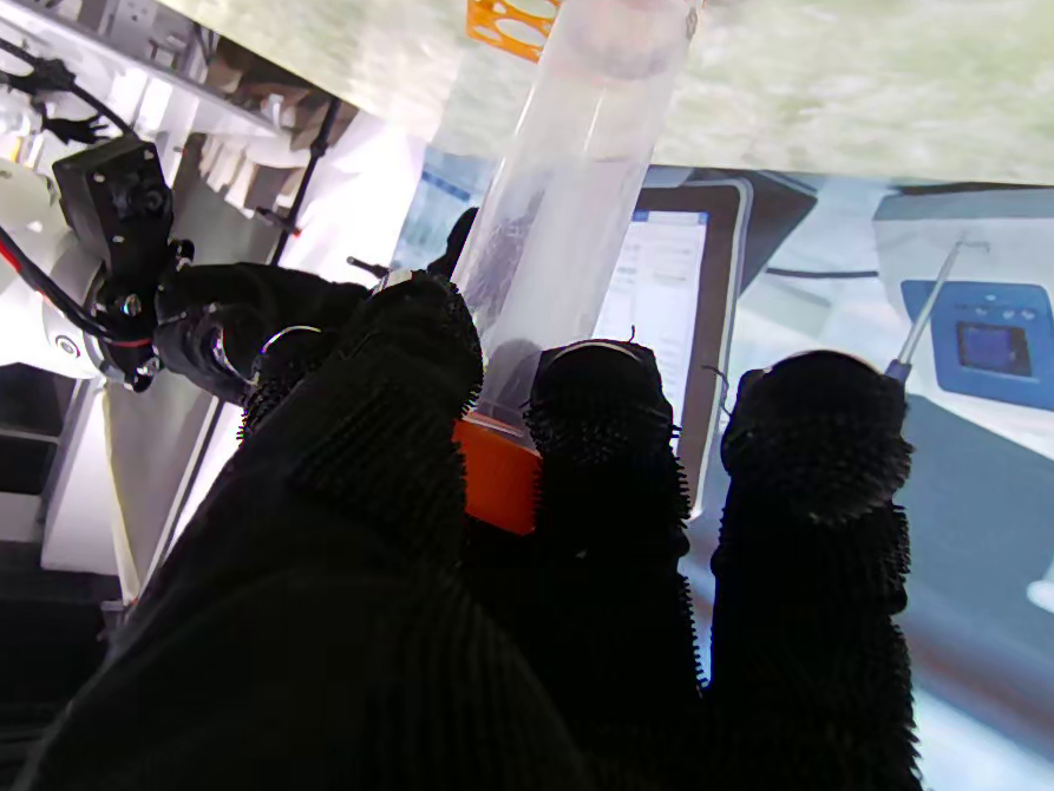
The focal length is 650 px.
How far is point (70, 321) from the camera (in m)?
0.284
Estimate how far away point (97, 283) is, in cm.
28.3
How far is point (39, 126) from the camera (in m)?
1.880
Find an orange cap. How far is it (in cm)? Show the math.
Position in the image: (496, 481)
Opposite edges: (490, 524), (500, 421)
Apparent size = sqrt((500 - 490)^2 + (524 - 421)^2) = 103 px
True size: about 2.0 cm
Depth = focal length * true size / apparent size = 650 * 2.0 / 103 = 12.6 cm
